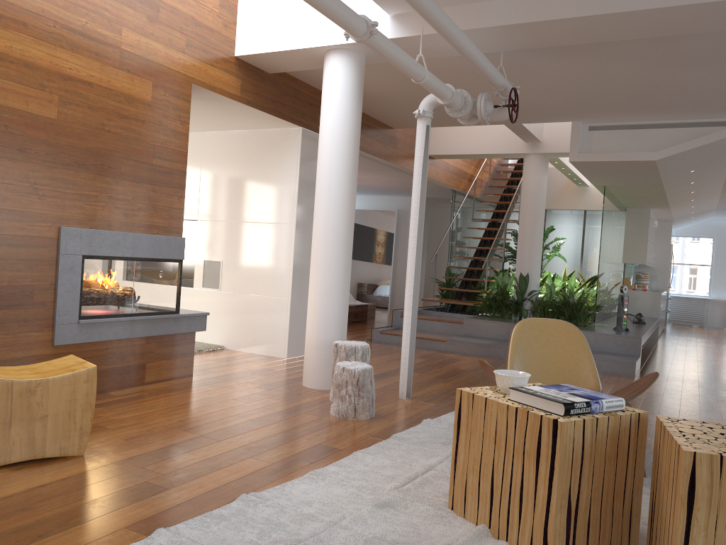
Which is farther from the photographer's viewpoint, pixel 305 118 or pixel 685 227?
pixel 685 227

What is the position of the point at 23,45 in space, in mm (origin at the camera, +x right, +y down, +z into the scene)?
(-1941, -1293, 3590)

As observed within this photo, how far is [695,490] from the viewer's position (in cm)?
188

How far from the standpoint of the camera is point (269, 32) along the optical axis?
16.5ft

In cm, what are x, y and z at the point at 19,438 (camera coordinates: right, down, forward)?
(-153, 74, 279)

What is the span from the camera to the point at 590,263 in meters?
12.1

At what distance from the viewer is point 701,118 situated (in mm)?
6435

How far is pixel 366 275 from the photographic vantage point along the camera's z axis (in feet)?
42.3

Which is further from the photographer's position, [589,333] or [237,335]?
[589,333]

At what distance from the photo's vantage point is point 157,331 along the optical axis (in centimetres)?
463

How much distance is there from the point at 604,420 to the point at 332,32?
3598mm

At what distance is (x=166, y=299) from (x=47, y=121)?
152 cm

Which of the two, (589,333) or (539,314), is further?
(539,314)

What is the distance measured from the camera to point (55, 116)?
3802 mm

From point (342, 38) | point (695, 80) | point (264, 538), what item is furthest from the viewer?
point (695, 80)

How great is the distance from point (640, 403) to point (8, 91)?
5040mm

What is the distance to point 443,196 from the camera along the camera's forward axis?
12.2m

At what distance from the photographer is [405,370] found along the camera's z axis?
4.71 meters

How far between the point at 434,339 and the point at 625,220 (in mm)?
5513

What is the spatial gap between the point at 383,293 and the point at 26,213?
9.36 m

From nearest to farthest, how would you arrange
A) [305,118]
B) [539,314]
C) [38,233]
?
[38,233] → [305,118] → [539,314]

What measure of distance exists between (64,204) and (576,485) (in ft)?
10.9

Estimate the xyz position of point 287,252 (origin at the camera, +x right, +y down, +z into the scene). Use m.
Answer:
(-0.74, -0.20, 6.20)
